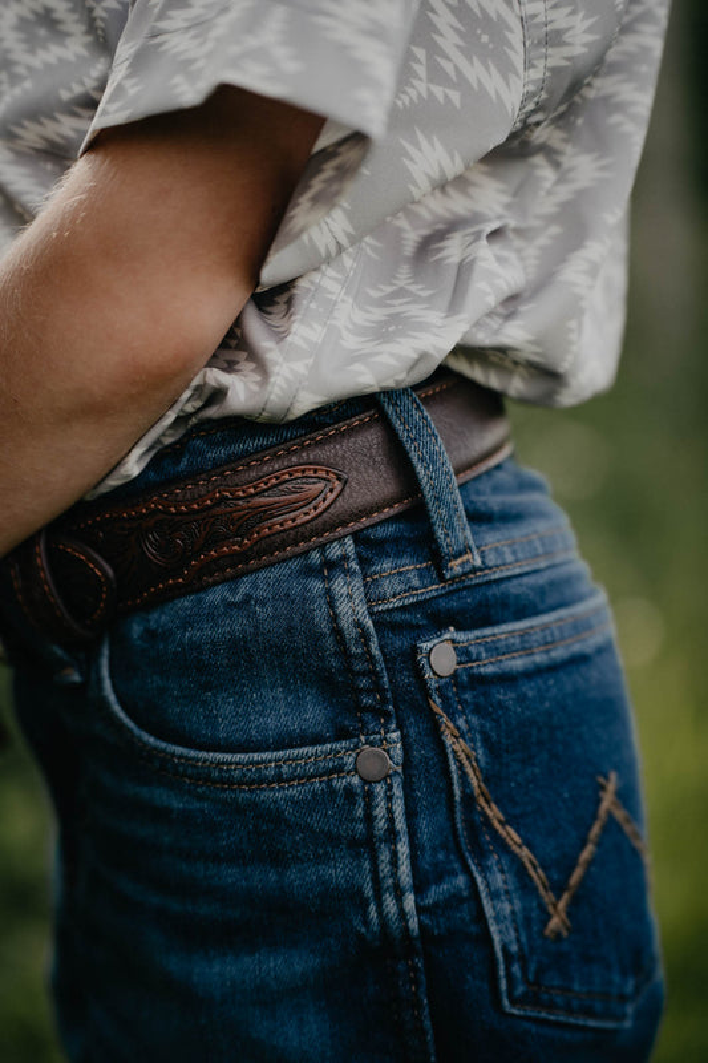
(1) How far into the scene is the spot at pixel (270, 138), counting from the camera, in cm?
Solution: I'd estimate 32.7 centimetres.
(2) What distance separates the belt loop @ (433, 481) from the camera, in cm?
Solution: That's 37.9 centimetres.
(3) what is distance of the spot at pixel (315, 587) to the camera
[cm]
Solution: 37.4 centimetres or so.
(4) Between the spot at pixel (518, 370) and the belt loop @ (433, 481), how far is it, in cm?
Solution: That's roughly 6.4 centimetres.
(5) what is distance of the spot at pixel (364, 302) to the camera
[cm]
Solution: The depth is 36.8 centimetres.
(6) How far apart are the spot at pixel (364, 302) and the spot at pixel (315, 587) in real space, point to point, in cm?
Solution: They're about 9.0 centimetres apart.
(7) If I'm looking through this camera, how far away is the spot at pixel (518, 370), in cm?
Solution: Estimated at 41.7 centimetres.
